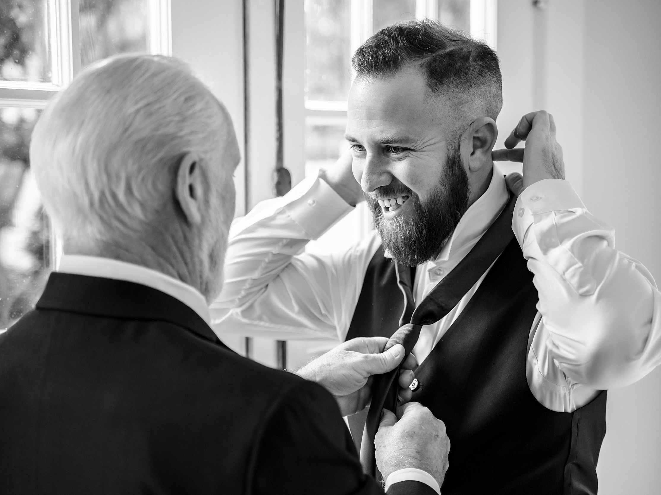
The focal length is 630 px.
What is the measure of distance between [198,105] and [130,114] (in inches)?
3.5

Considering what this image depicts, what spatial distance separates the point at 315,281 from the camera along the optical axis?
1562mm

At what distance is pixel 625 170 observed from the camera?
210 centimetres

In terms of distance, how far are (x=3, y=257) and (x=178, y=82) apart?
856 millimetres

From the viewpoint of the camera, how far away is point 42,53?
139cm

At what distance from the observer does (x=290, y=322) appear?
5.28 feet

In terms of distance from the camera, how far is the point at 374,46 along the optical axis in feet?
4.18

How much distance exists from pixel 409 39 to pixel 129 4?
0.69 meters

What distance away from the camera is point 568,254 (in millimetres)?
1065

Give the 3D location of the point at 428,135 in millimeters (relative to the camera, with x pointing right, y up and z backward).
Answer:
(192, 220, -1237)

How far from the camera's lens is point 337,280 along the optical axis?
155cm

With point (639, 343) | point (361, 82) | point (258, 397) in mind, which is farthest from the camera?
point (361, 82)

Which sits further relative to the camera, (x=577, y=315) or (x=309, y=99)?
(x=309, y=99)

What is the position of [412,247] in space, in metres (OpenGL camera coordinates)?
(0.17, 0.00, -1.30)

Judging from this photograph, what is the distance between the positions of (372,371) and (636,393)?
1.48 meters

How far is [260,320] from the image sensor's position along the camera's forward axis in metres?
1.59

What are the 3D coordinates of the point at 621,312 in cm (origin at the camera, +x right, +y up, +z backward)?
(47, -10, -102)

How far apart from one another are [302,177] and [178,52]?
1.47ft

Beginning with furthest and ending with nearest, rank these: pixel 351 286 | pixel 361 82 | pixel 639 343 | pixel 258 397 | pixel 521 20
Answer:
pixel 521 20, pixel 351 286, pixel 361 82, pixel 639 343, pixel 258 397

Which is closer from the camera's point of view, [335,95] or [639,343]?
[639,343]

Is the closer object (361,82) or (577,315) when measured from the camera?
(577,315)

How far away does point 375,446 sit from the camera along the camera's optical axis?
1.10 meters

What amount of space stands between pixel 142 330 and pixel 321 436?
23 centimetres
